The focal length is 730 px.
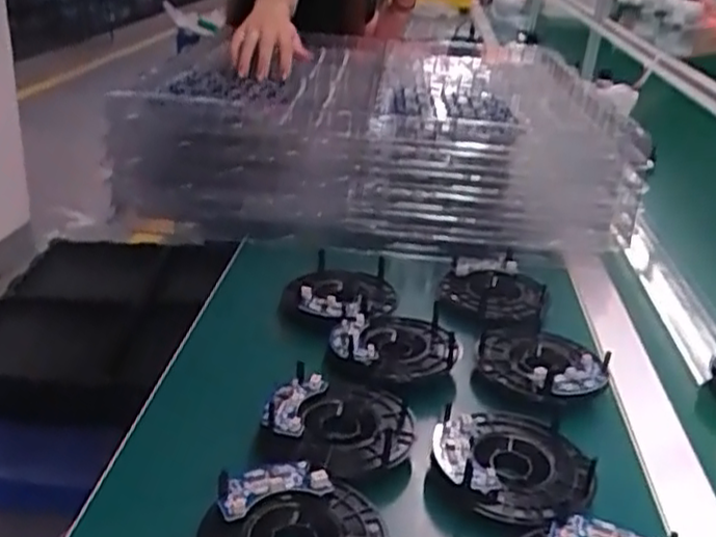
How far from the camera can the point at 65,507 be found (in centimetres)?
120.9

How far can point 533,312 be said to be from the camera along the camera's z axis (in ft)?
2.142

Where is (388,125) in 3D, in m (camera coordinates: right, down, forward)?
(0.031, -0.147, 0.754)

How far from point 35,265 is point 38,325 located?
0.293 meters

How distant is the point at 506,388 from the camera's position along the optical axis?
552 millimetres

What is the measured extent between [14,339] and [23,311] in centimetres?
7.1

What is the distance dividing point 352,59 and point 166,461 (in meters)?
0.833

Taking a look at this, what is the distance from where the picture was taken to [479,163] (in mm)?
738

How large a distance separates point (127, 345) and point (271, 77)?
58.1cm

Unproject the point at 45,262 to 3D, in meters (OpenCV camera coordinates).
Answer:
(-0.663, -0.013, 1.537)

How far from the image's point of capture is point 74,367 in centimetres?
118.5

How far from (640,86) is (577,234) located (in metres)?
0.884

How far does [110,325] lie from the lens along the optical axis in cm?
133.6

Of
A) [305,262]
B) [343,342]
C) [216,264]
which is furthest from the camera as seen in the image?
[216,264]

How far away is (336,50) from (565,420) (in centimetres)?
80.8

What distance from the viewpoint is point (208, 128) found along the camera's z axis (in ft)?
2.523

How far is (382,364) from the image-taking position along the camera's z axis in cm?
55.2

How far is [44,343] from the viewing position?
1.230 m

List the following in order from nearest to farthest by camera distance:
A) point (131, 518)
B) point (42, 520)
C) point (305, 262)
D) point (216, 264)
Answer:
point (131, 518) → point (305, 262) → point (42, 520) → point (216, 264)

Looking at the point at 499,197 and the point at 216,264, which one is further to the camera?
the point at 216,264

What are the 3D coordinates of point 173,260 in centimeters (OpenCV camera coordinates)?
(-38.5, -1.7, 151.5)

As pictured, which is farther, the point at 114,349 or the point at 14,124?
the point at 14,124

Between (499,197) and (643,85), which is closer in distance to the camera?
(499,197)
